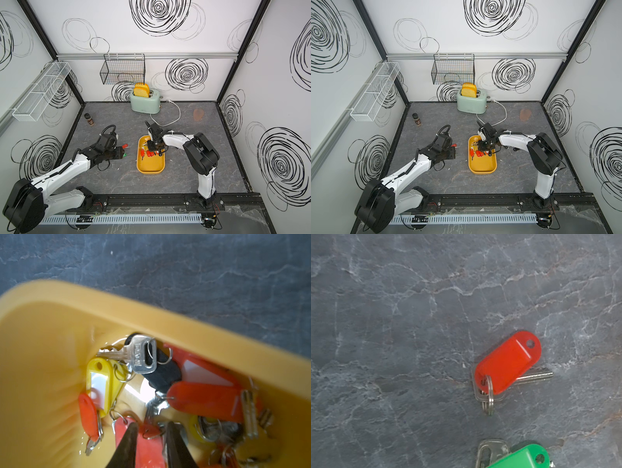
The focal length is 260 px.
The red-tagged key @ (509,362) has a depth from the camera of 0.17 meters.
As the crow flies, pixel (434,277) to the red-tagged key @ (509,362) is 0.07 meters.
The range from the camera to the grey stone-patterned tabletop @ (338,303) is 0.18 meters.
